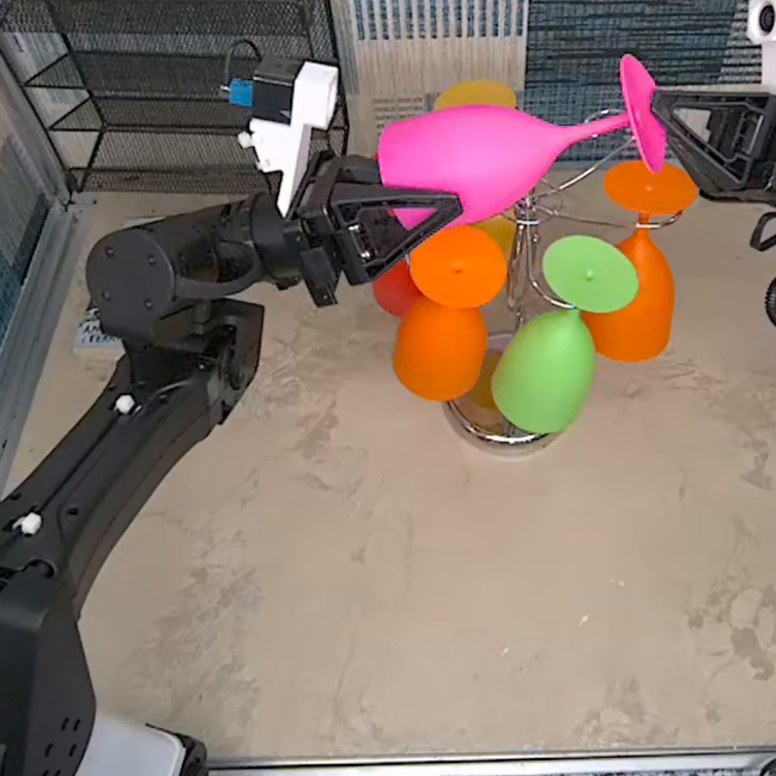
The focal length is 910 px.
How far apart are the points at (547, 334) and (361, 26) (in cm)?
53.2
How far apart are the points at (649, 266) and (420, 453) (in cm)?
33.7
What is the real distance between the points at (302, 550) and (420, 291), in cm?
37.5
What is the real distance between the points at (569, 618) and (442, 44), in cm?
67.5
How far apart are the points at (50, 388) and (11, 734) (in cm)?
66.5
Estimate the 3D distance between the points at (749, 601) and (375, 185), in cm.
57.6
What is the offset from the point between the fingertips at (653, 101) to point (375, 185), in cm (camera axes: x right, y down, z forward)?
-18.0, 5.5, -0.8
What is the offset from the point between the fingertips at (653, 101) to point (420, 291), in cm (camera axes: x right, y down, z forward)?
-15.5, 12.7, 8.9
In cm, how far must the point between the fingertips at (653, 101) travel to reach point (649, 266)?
23.3
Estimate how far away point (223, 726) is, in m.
0.805
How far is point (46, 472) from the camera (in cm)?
50.0
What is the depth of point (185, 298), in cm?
54.5
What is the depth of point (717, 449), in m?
0.973
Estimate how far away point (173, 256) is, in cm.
52.7
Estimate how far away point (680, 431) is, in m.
0.991
